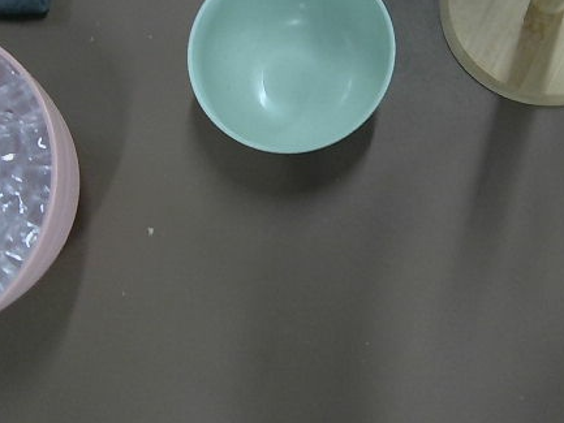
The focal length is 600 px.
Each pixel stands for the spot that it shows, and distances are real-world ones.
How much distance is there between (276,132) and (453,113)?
0.415 ft

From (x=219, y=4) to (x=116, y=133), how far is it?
0.420 feet

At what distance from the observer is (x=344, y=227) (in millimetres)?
423

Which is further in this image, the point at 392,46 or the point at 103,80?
the point at 103,80

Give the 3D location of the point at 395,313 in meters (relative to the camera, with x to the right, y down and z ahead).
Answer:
(0.077, 0.069, 0.413)

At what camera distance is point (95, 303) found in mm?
445

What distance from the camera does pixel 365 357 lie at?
413 mm

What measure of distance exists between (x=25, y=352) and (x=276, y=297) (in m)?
0.186

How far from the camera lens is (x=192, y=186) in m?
0.443

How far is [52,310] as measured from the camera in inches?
17.67

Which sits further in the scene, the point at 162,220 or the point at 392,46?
the point at 162,220

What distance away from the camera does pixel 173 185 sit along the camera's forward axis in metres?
0.445

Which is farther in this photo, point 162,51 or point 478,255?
point 162,51

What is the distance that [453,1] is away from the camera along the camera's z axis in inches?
16.32

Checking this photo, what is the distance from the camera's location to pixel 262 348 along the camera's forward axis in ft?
1.391

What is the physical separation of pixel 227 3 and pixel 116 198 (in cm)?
16.3

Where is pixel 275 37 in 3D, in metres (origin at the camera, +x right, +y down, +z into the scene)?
(-0.005, -0.126, 0.428)

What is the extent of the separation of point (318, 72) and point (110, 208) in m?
0.183

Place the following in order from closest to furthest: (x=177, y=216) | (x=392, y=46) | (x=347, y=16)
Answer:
(x=392, y=46) < (x=347, y=16) < (x=177, y=216)

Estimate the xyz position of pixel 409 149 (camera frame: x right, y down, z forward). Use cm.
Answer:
(9.0, -4.4, 42.1)

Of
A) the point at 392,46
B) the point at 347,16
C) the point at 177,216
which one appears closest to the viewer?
the point at 392,46

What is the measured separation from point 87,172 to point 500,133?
0.989 ft

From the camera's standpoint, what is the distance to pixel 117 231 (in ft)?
1.469
